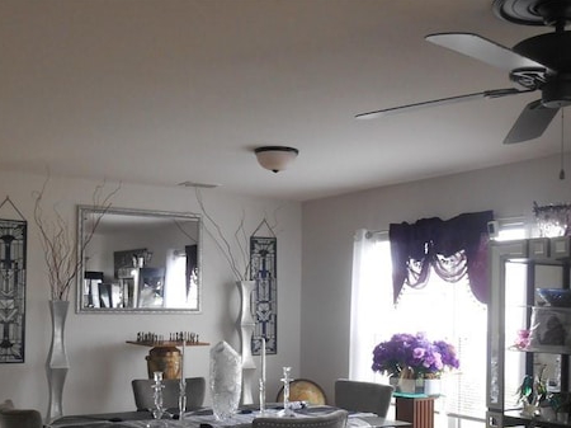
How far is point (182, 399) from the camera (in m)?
4.072
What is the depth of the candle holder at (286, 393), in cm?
423.8
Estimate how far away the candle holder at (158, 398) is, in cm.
391.2
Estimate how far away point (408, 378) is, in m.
4.949
